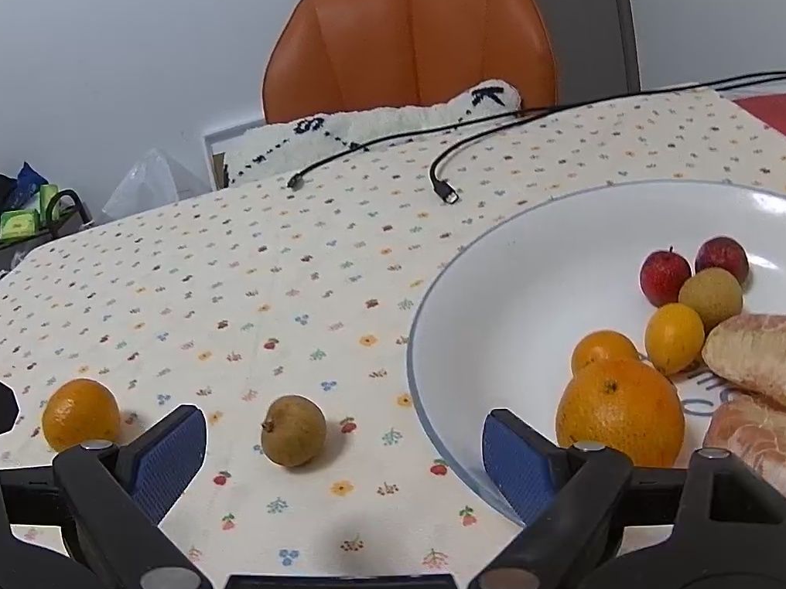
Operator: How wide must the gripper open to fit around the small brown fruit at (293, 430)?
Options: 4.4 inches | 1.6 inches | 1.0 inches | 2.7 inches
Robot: 1.0 inches
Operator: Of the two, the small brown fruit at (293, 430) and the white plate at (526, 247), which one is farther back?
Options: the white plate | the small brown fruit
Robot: the white plate
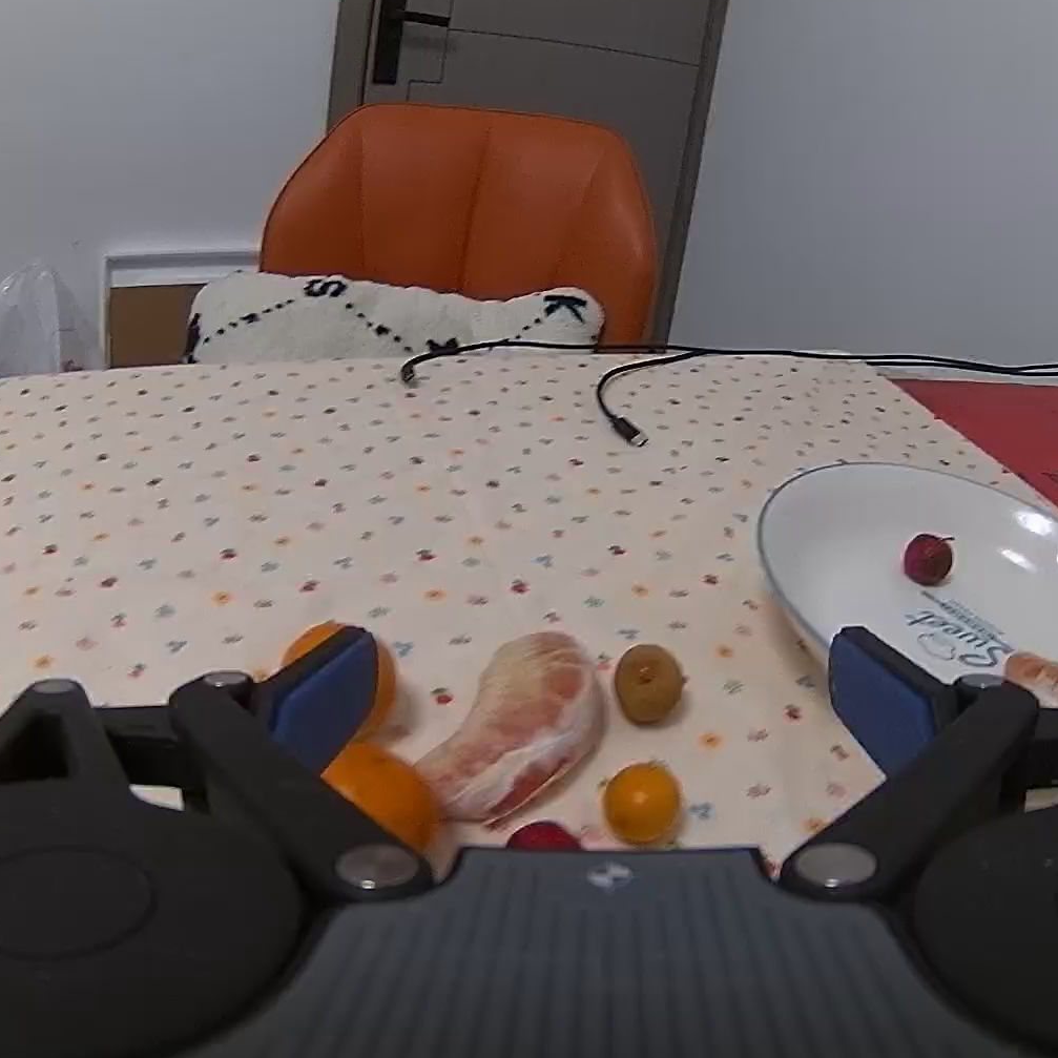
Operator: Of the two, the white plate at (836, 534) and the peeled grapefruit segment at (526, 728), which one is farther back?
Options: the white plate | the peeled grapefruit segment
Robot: the white plate
